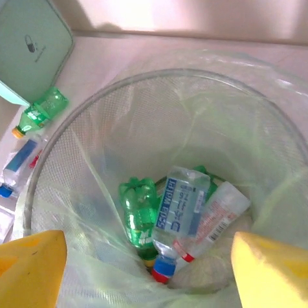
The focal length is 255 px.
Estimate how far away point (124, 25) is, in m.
0.716
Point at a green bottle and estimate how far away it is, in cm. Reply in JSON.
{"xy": [142, 211], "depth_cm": 40.0}
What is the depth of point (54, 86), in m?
0.721
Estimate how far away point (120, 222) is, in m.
0.406
